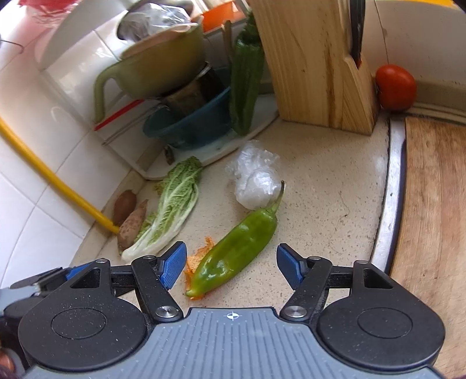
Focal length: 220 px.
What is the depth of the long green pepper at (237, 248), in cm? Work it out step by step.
Actual size ≈ 12.4 cm
Edge pixels: (188, 296), (276, 211)
Apparent size = √((276 - 188)² + (296 - 211)²) = 122 px
Distance = focal length · actual size / apparent size = 220 · 12.4 / 122 = 22.4 cm
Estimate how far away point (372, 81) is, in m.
0.228
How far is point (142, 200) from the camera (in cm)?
41.0
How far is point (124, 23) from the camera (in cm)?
22.1
